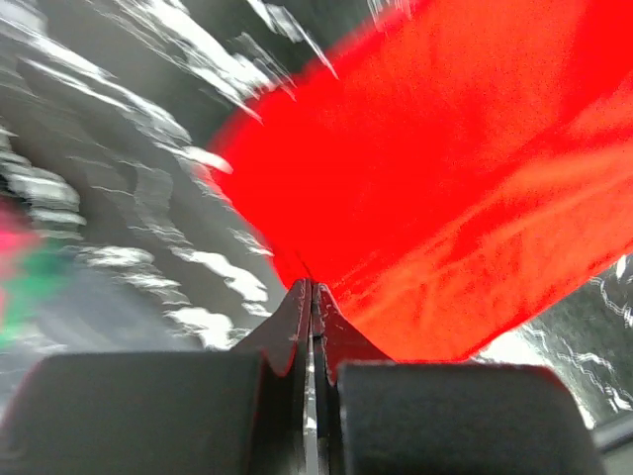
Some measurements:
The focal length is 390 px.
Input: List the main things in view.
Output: Red cloth, dark marbled surface, gripper jaws, blurry pink and green item
Input: Let me know the depth of the spot at 16,53. Report lengths in centimetres. Just the number.
Output: 24.1
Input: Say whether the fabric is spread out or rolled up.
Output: The fabric is spread out, with a few wrinkles.
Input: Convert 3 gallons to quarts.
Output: 12 quarts
Input: Give me the depth of the red cloth near 445,168. Report lengths in centimetres. Just the number.
Output: 24.4
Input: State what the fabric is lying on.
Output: The red cloth is lying on a dark surface with white marbled streaks.
Input: i need the depth for the spot at 11,277
Report lengths in centimetres. Just the number.
Output: 26.9
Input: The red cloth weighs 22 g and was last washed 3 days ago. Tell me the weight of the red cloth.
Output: The red cloth weighs 22 g.
